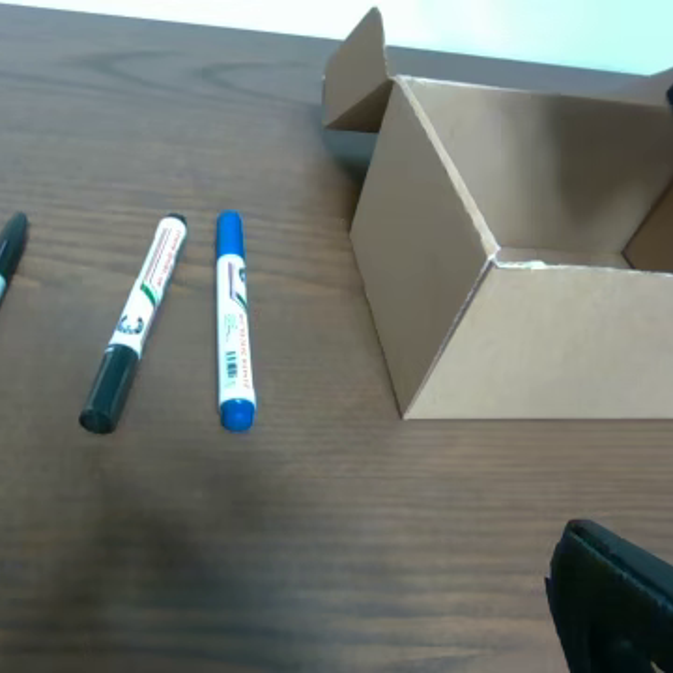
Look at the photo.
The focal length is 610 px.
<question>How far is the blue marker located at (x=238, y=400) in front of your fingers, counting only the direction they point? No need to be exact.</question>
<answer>about 6 in</answer>
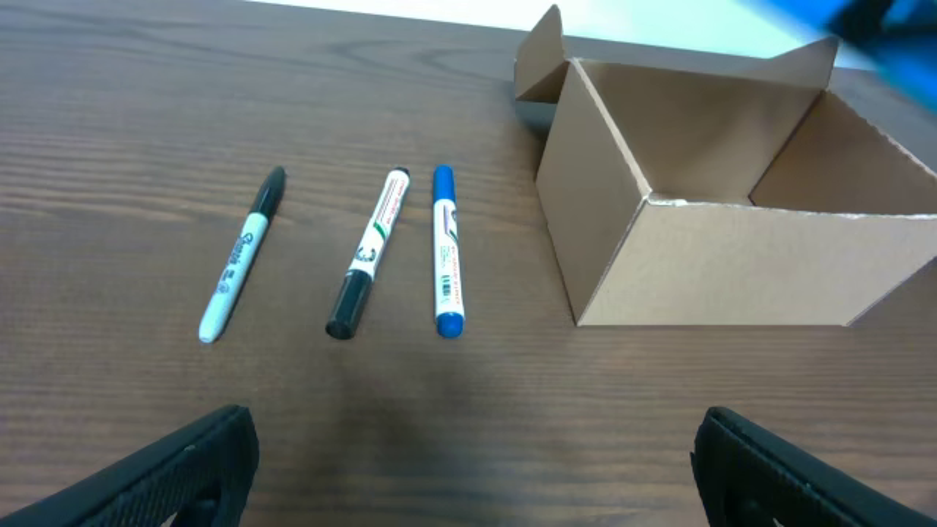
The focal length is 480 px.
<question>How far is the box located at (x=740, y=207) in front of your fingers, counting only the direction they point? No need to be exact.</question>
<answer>about 5 in</answer>
